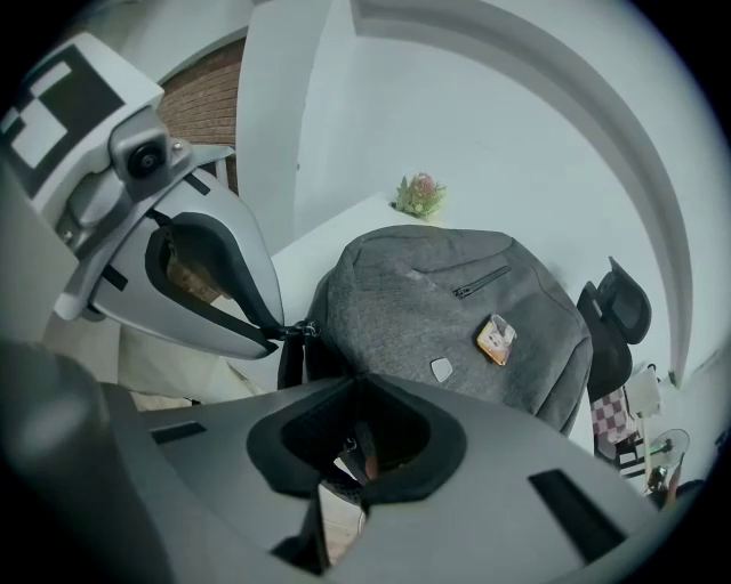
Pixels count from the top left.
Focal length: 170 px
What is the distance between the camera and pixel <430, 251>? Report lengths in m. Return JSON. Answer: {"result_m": 0.180}
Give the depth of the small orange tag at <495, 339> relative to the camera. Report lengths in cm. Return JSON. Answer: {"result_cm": 16.2}
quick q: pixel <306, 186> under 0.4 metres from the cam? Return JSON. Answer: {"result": false}
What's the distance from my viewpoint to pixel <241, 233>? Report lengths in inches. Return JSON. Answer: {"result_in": 3.4}
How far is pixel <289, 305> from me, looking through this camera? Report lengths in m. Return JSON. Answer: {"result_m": 0.186}
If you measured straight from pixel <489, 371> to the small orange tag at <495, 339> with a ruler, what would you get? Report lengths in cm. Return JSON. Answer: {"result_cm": 3.8}
